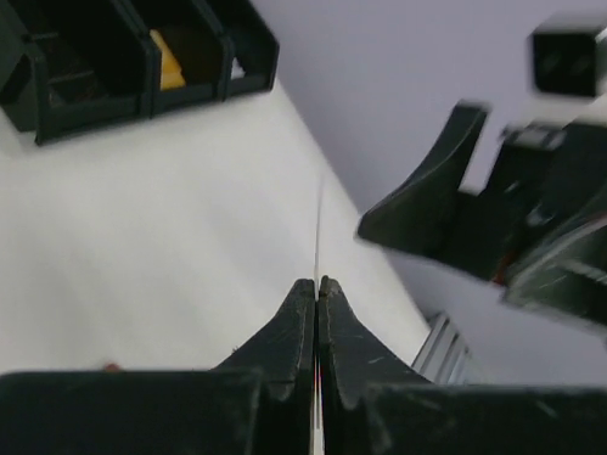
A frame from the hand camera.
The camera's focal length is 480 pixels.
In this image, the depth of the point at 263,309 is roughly 19.6 inches.
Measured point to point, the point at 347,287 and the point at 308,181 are 6.4 inches apart.
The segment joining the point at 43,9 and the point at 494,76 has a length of 22.2 inches.
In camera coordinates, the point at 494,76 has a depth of 26.4 inches.
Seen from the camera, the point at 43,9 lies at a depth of 17.8 inches.
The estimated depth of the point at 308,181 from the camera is 26.8 inches.
